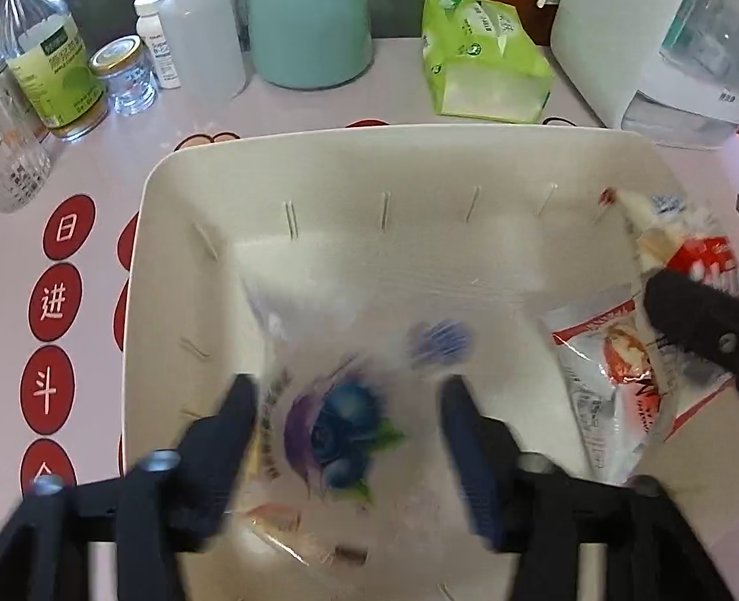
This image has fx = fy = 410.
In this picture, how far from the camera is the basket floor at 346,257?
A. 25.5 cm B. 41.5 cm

A

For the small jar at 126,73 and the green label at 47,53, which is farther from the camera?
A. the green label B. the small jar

B

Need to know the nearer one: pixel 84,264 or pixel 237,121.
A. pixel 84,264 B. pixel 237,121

A

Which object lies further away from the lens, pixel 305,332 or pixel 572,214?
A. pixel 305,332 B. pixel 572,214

B

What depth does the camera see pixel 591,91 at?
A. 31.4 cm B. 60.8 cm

A

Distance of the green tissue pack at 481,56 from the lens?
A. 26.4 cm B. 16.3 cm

A

